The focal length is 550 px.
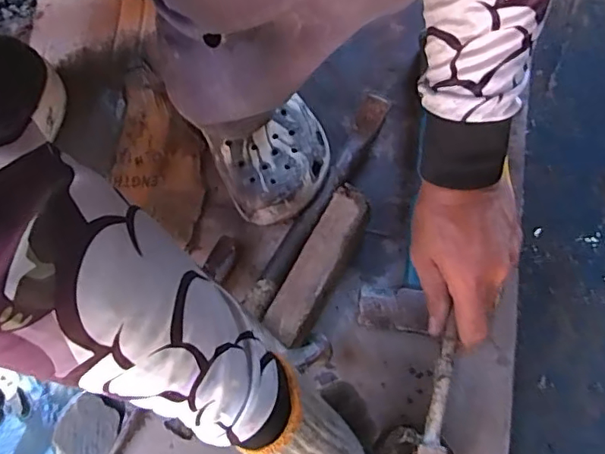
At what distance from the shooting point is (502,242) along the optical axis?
42.2cm

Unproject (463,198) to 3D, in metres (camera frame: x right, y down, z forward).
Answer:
(0.123, -0.022, 0.419)

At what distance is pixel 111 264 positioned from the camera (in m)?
0.248

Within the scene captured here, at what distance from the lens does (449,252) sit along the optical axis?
41.3 cm

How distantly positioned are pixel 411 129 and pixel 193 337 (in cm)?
37.5

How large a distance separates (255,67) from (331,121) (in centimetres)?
26.0

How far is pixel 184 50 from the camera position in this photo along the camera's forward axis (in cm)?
44.4

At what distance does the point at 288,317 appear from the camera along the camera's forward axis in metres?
0.498

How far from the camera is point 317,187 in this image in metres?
0.543

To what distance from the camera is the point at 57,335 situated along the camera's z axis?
23.2 cm

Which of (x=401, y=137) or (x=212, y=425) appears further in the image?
(x=401, y=137)

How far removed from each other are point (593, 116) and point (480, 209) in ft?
0.904

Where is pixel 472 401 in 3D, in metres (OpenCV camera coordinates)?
(0.160, 0.164, 0.516)

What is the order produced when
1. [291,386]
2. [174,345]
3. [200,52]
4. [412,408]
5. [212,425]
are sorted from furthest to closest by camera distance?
[412,408] → [200,52] → [291,386] → [212,425] → [174,345]

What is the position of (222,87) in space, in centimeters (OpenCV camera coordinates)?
(-5.7, -9.9, 39.0)

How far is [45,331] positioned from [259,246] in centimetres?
33.8

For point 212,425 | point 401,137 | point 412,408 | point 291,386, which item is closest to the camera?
point 212,425

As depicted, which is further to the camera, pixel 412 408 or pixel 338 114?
pixel 338 114

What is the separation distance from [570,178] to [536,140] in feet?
0.174

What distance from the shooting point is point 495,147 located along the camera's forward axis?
1.363 ft

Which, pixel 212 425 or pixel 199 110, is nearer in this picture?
pixel 212 425

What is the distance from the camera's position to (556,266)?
1.821ft

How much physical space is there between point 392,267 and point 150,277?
0.323 m
